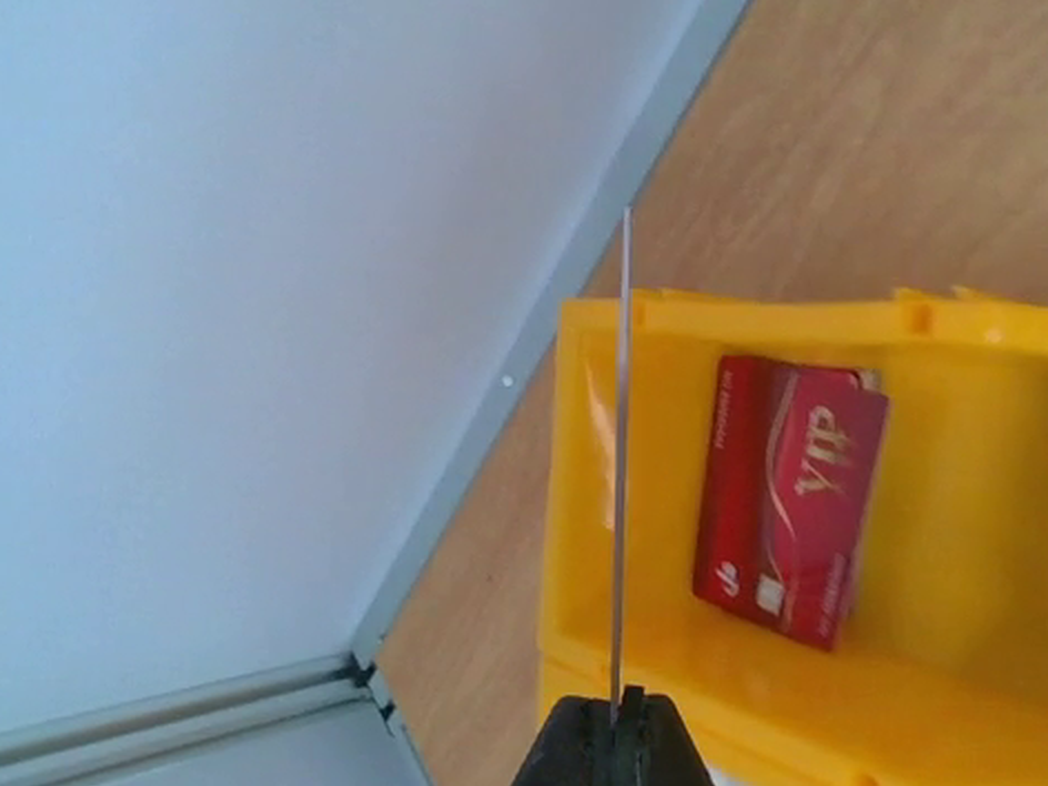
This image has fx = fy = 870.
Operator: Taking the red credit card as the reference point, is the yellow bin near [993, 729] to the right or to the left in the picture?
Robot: Right.
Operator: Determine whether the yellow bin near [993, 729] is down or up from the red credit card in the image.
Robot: Down.
